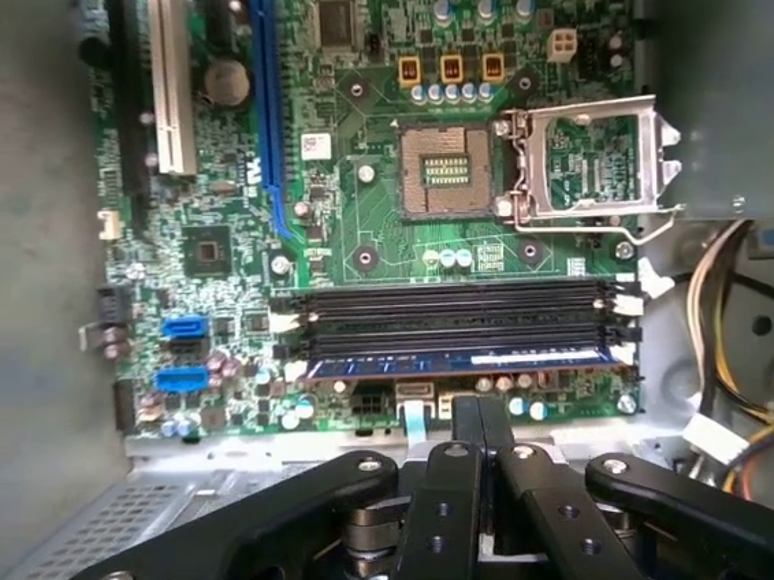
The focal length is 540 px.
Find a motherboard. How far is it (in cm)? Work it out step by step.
Location: (380, 170)
Edges: (98, 187), (667, 175)
Apparent size = sqrt((667 - 98)^2 + (187 - 175)^2) = 569 px
Physical size: about 24.8 cm
Depth = focal length * physical size / apparent size = 540 * 24.8 / 569 = 23.5 cm
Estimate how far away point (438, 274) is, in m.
0.25
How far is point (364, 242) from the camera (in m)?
0.25
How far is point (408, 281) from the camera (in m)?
0.25
